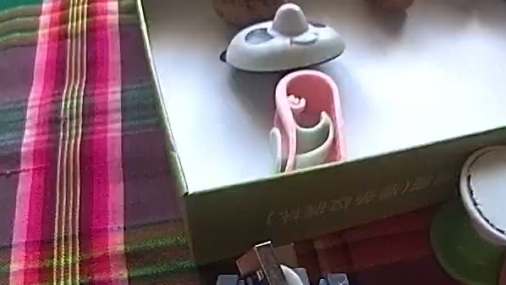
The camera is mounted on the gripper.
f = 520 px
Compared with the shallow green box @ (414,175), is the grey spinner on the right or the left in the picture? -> Left
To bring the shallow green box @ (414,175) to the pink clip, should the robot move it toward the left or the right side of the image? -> Left
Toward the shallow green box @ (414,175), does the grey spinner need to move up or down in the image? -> Down
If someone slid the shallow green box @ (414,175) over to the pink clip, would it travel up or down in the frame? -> Up
